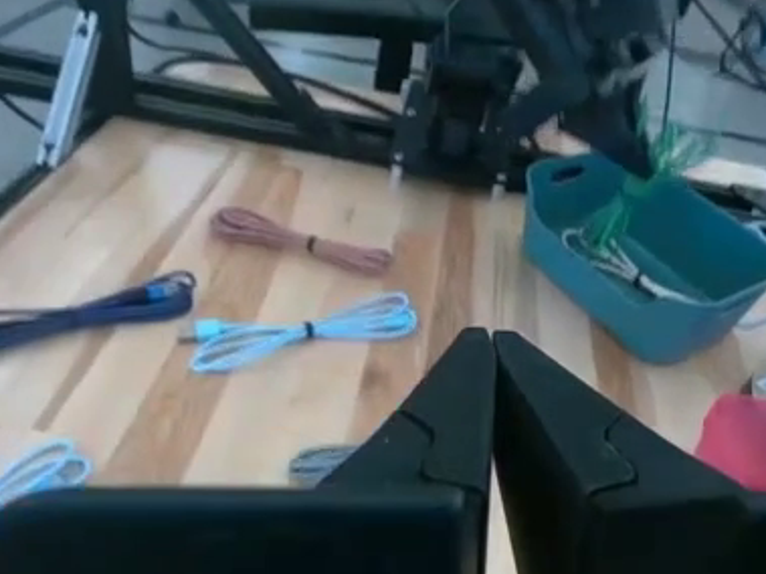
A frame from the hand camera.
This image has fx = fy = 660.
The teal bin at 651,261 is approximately 21.2 cm in width.
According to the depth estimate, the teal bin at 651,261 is 62.6 cm from the camera.
